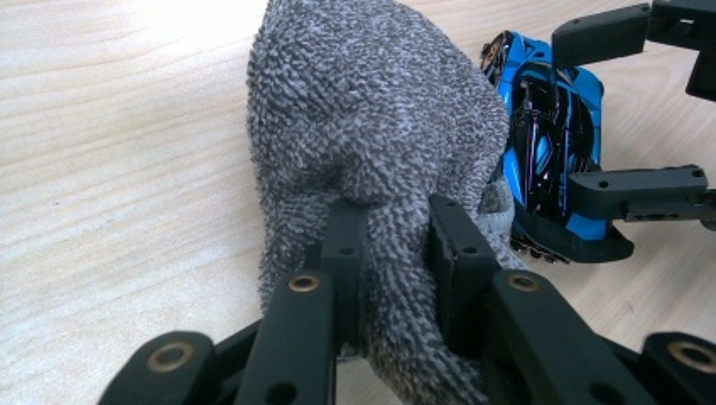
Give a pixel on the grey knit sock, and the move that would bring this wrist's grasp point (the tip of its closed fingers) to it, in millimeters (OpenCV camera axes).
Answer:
(372, 127), offset (-6, -25, -30)

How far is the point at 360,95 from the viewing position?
0.284ft

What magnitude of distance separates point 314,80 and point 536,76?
146 millimetres

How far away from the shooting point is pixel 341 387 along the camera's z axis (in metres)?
0.127

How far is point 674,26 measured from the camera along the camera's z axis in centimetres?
16.6

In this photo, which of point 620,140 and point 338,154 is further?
point 620,140

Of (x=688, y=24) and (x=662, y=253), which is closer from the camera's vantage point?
(x=688, y=24)

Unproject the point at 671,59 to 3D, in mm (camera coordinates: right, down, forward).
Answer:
(257, -118, 299)

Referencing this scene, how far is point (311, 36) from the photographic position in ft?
0.296

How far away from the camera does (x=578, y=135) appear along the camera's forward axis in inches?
6.54

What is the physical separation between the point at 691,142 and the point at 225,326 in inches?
12.63

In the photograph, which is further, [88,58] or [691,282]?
[691,282]

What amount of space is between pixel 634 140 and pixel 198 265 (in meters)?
0.267

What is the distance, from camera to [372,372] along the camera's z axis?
0.435 ft

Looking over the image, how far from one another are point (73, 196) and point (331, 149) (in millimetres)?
104

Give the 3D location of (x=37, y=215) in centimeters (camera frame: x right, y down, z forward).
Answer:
(-10.8, 0.4, 12.2)

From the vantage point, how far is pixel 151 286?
4.86 inches

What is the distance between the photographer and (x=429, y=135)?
0.090m
